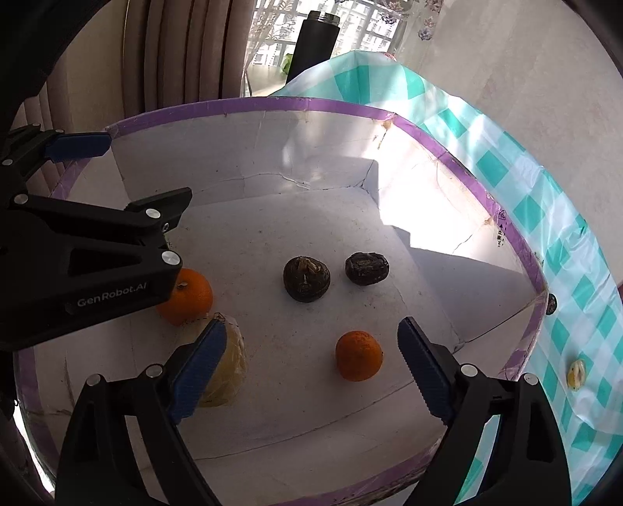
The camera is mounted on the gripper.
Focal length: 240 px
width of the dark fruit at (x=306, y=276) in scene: 39 millimeters.
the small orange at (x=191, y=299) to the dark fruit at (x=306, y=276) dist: 91 millimeters.
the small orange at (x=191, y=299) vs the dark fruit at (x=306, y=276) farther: The dark fruit.
